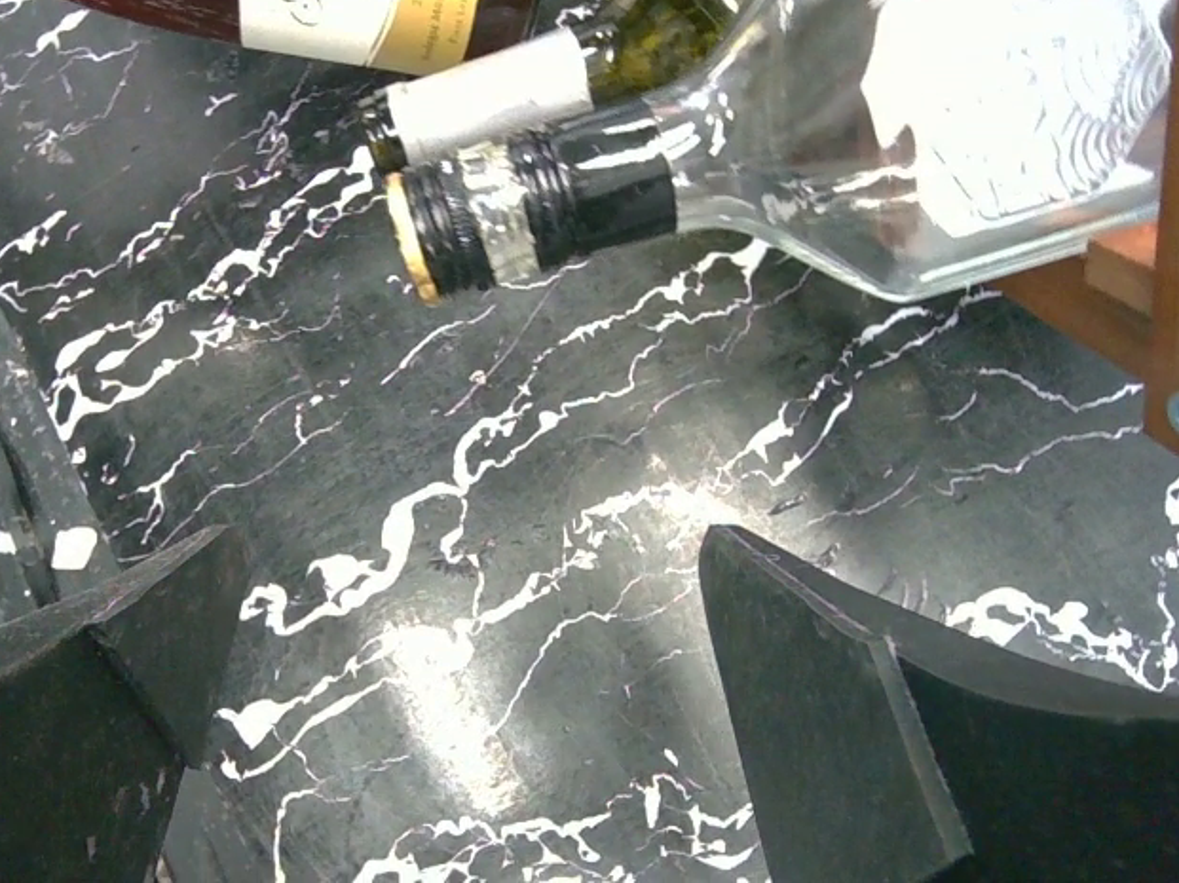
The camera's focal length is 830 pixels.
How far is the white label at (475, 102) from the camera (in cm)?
24.2
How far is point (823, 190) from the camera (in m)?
0.151
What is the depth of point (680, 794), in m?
0.273
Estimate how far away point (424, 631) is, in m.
0.301
